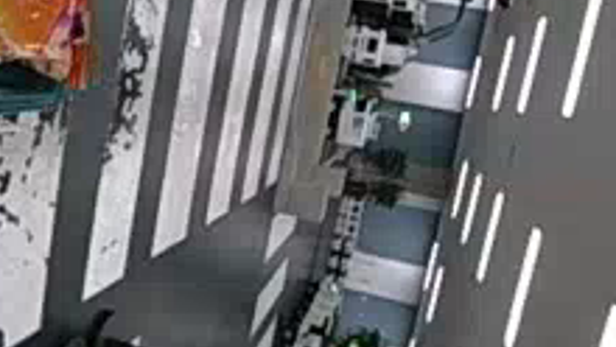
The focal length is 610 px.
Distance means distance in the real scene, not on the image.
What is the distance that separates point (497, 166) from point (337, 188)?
2505mm

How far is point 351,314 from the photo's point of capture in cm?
1556.7

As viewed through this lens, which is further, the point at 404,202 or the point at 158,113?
the point at 404,202

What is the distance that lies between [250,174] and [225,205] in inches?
27.32

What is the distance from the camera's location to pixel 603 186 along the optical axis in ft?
15.897

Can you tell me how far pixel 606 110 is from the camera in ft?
16.806

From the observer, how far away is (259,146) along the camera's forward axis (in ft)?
17.568

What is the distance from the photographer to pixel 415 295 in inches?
596.07

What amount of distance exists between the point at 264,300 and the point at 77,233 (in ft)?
16.863

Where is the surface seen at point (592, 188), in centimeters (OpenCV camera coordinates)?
(220.5, 11.5, 506.4)

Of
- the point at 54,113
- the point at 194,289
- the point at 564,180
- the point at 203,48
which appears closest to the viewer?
the point at 54,113

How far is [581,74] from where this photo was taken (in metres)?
6.019

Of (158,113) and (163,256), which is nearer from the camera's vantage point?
(158,113)

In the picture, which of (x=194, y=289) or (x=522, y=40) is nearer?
(x=194, y=289)

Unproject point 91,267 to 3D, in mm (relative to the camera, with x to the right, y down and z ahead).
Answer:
(-949, 412, 2573)

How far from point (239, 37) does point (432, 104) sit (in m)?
11.030

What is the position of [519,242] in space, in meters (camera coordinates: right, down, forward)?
(2.301, 0.752, 7.059)

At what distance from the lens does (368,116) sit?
9426 millimetres

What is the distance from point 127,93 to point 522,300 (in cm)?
498.0

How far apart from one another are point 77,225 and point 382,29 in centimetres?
732.1

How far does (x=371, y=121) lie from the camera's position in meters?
9.599

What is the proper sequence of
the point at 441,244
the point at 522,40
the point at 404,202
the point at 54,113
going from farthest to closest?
the point at 404,202
the point at 441,244
the point at 522,40
the point at 54,113

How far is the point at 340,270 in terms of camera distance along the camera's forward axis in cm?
1508.1
